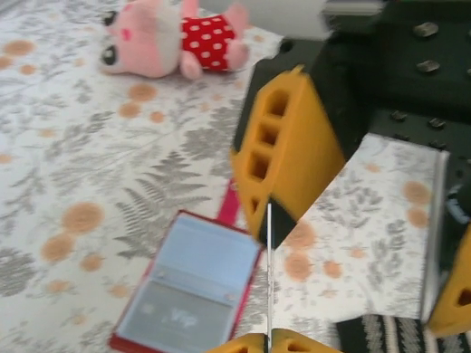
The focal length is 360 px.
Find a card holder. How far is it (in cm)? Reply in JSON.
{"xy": [187, 293], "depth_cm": 34.5}
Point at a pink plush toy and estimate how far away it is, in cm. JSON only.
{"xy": [175, 46], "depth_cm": 49.3}
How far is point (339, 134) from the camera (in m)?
0.16
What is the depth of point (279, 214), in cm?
13.6
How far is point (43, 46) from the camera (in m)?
0.53
